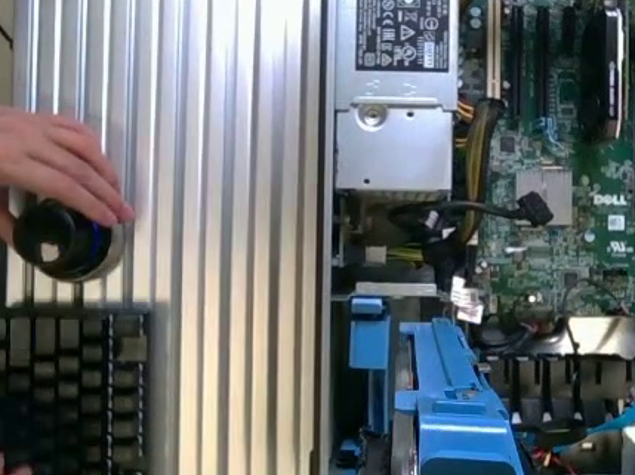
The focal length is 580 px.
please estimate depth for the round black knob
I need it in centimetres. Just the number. 43
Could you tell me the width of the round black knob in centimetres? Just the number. 6
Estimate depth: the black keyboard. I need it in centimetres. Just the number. 44
